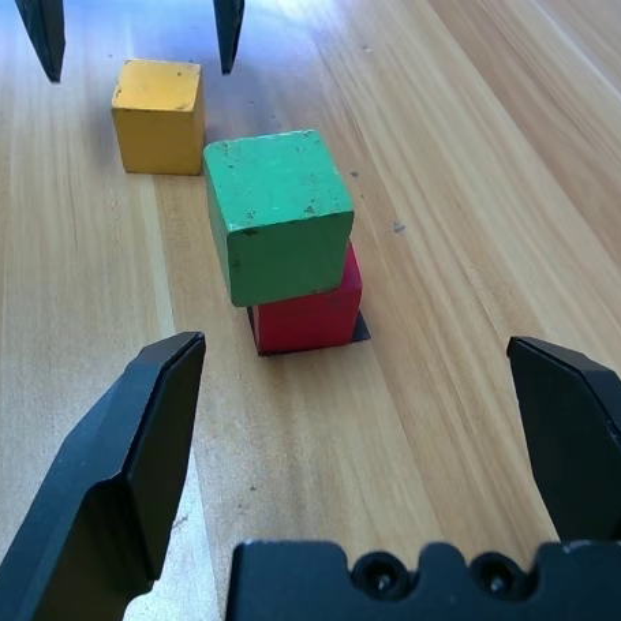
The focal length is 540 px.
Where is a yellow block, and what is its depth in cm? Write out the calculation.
Pixel: (160, 94)
Endpoints: (158, 62), (158, 172)
Size in the image = 172 - 62 = 110 px
True size: about 5.3 cm
Distance = focal length * true size / size in the image = 540 * 5.3 / 110 = 26.0 cm
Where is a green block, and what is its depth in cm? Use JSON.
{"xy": [279, 198], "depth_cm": 16.3}
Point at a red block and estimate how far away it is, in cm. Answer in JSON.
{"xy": [311, 321], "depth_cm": 21.1}
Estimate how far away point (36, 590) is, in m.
0.06
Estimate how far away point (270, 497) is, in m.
0.19
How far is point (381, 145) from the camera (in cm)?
30.6
